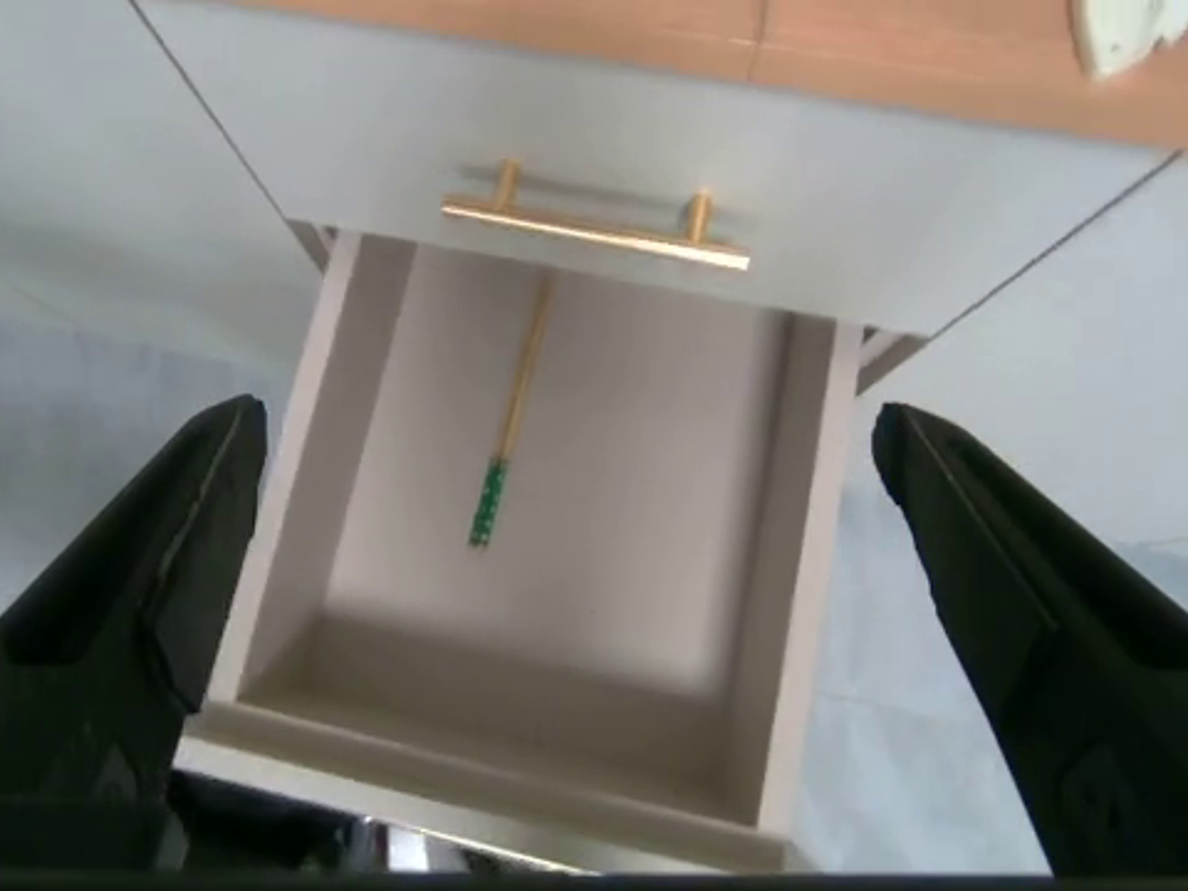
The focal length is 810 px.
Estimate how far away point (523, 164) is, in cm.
36.5
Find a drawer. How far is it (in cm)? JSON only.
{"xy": [892, 209], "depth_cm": 34.4}
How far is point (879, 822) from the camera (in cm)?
92.6
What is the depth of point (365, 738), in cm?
48.5
